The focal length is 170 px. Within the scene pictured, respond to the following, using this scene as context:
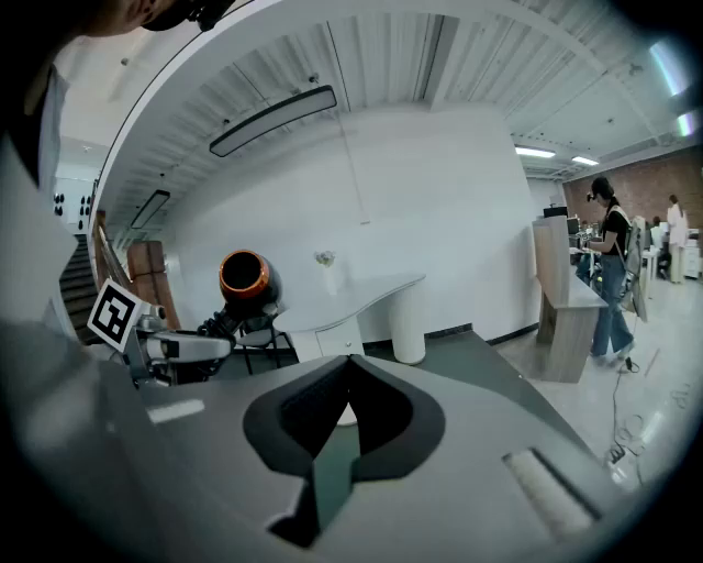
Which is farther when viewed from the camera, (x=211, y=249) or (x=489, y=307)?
(x=211, y=249)

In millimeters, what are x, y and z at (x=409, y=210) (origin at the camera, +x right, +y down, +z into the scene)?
(545, -642, 1480)

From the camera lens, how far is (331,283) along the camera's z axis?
122.7 centimetres

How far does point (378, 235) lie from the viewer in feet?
5.113

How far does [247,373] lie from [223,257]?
4.936 feet

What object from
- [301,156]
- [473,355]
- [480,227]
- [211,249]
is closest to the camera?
[473,355]

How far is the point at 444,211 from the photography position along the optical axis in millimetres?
1424

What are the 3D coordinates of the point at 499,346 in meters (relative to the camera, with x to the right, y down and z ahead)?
(1.661, 0.784, 1.429)

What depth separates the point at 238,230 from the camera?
179.8 cm

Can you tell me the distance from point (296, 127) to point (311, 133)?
22.1 cm

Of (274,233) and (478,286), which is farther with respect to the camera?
(274,233)

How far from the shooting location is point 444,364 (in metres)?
1.172

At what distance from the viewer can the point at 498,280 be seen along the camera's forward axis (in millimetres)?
1410

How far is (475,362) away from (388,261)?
3.862ft

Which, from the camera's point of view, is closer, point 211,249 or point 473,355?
point 473,355

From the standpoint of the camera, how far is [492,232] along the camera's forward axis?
1.361m

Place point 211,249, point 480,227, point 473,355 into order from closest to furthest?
point 473,355 < point 480,227 < point 211,249

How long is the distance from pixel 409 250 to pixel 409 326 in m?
0.717

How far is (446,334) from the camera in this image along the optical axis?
1.549m

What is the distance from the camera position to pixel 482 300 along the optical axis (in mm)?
1465

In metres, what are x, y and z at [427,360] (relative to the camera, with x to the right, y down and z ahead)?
(0.654, 0.714, 1.277)

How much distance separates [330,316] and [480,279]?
1.573 metres

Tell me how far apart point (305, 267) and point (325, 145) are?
1.355m
